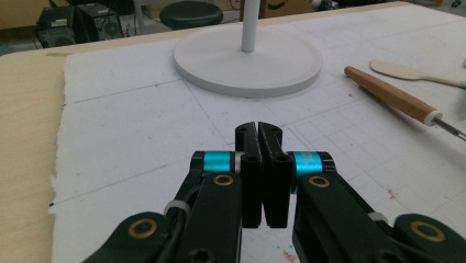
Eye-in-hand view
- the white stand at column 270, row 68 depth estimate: 0.303 m.
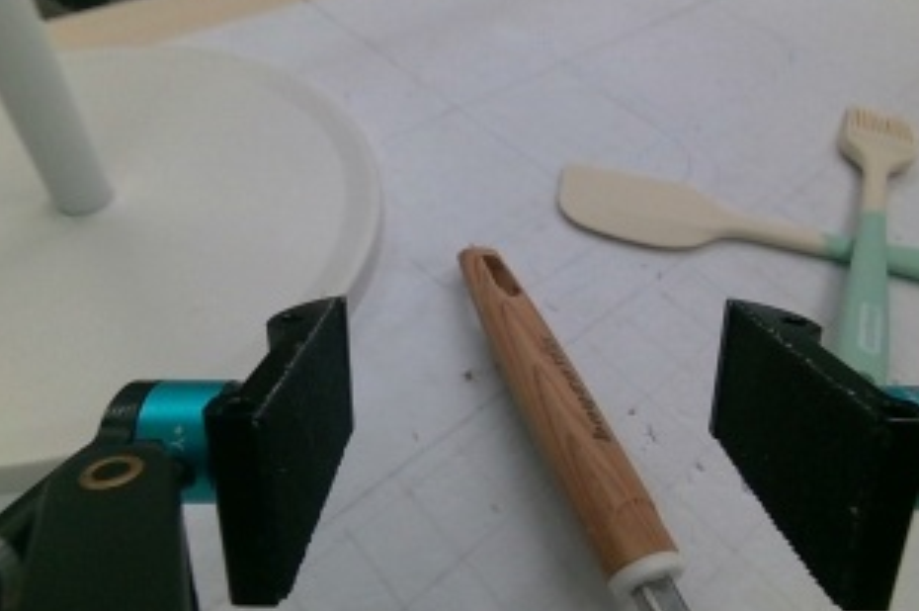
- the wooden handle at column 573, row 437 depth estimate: 0.170 m.
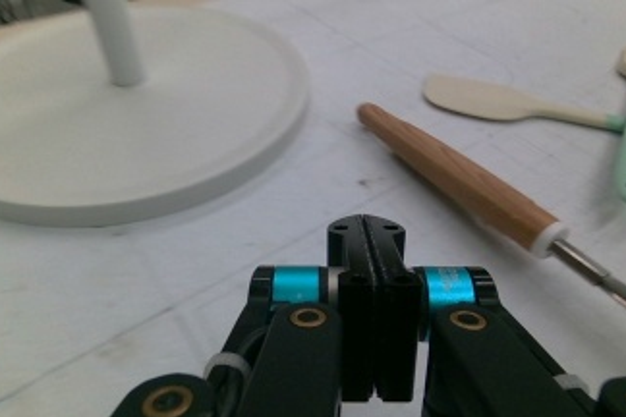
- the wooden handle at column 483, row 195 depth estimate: 0.176 m.
